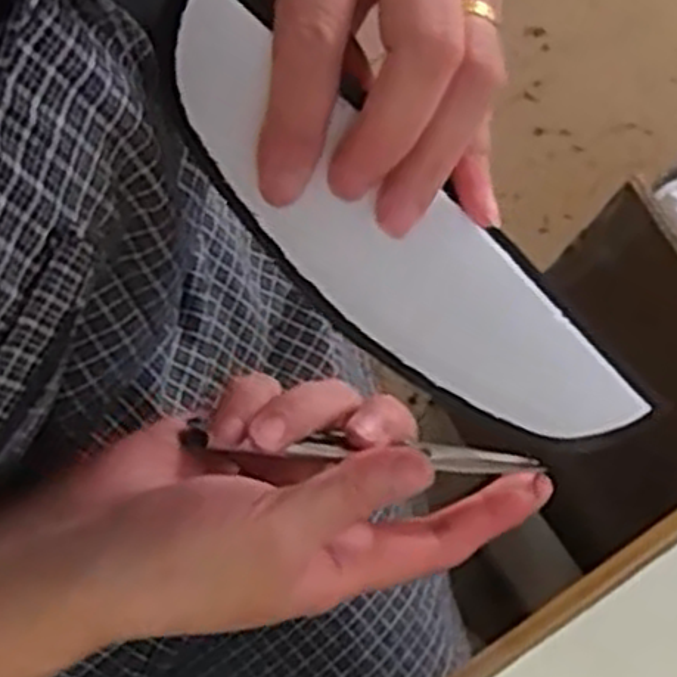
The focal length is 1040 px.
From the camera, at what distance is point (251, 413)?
33.6 centimetres

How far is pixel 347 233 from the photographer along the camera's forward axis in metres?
0.308

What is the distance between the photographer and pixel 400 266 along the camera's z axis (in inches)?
12.40

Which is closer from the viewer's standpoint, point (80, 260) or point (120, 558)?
point (80, 260)

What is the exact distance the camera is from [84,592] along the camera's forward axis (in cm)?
30.7

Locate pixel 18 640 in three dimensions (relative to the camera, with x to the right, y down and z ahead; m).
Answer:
(-0.095, 0.090, 0.308)

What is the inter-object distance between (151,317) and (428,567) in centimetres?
12.6

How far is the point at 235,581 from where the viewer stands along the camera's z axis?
0.309m

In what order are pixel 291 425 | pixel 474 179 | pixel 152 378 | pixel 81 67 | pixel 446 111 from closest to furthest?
pixel 81 67 < pixel 446 111 < pixel 474 179 < pixel 291 425 < pixel 152 378

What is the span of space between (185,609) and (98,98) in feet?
0.497

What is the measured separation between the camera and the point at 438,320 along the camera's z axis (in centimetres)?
32.0

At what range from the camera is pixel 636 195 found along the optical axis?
58.2 centimetres

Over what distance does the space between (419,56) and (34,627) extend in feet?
0.646

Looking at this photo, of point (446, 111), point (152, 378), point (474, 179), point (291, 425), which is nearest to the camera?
point (446, 111)

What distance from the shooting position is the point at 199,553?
0.307m

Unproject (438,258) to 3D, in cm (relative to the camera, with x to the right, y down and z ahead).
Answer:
(3.0, -2.4, 31.5)

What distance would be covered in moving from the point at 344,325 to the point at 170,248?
0.058 metres

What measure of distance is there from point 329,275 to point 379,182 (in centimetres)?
3.7

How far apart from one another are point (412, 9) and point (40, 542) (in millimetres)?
190

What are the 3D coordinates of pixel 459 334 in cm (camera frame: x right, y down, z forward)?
(3.7, -0.1, 32.2)

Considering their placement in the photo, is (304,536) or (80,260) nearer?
(80,260)

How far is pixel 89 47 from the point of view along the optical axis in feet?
0.820

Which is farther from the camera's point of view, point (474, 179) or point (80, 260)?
point (474, 179)
